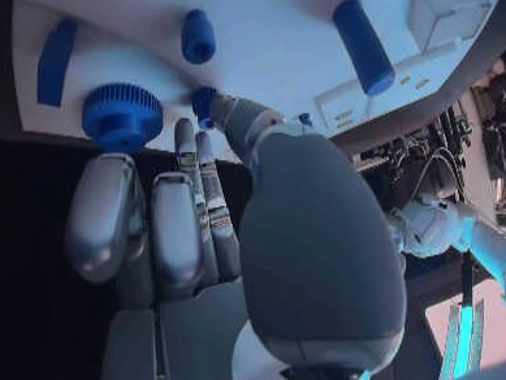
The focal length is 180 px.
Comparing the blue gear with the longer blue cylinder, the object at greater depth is the blue gear.
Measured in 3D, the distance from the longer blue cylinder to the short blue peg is 70 millimetres.
